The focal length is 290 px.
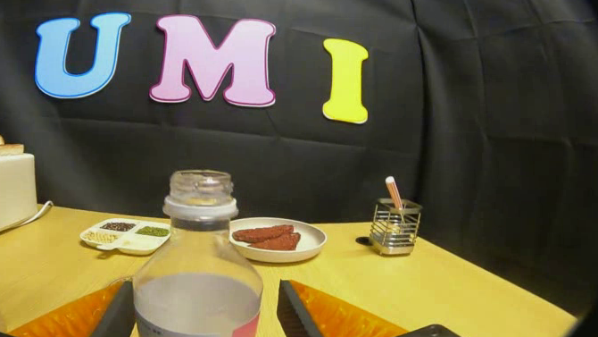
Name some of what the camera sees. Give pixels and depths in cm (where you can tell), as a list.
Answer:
- table [464,287]
- wire holder [394,225]
- plate [276,240]: 50.7 cm
- divided tray [128,236]: 40.8 cm

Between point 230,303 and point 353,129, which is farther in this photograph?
point 353,129

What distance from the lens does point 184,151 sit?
0.724 meters

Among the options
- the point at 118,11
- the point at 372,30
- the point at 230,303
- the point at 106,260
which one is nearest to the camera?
the point at 230,303

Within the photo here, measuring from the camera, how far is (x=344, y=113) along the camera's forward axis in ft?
2.796

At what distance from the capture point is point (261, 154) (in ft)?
2.572

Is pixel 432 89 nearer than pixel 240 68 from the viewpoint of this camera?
No

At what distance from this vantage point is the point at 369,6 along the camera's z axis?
883 mm

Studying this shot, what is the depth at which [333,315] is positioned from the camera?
112 millimetres

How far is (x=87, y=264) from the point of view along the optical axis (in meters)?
0.305

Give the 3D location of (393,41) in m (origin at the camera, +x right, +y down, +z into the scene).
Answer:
(0.362, -0.491, 0.908)

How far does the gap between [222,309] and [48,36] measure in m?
1.013

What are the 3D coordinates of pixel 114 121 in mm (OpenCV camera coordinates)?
(-486, -150, 662)

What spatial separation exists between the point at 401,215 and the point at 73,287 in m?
0.509

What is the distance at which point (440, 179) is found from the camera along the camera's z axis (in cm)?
89.7

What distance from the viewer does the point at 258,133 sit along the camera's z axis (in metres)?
0.778

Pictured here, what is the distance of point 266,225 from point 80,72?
2.312ft

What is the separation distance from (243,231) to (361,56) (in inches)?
27.60
